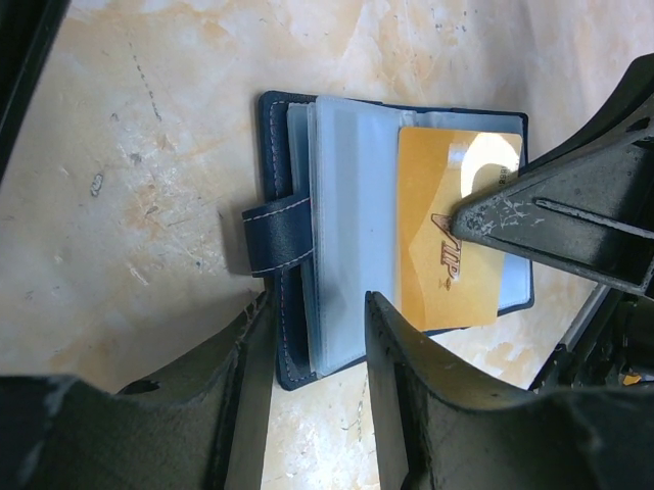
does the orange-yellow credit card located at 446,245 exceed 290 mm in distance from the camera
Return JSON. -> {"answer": false}
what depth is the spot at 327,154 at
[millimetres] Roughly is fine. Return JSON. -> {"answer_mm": 147}
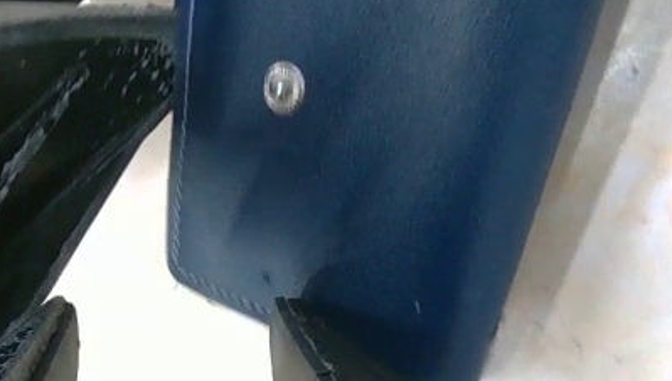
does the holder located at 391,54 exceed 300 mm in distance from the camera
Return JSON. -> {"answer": false}
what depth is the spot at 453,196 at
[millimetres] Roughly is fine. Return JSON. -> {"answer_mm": 123}
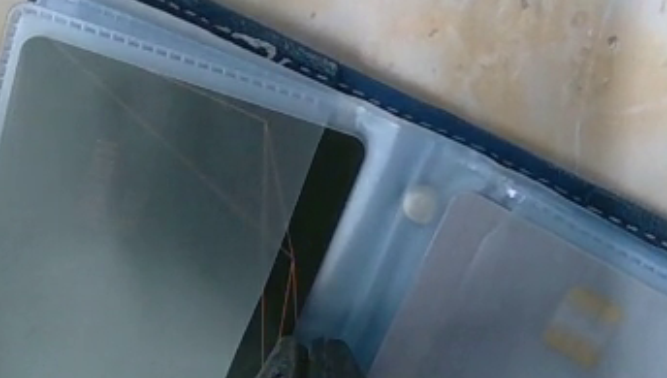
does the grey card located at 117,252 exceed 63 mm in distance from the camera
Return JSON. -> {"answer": true}
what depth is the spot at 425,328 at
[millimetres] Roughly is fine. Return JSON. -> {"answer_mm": 138}
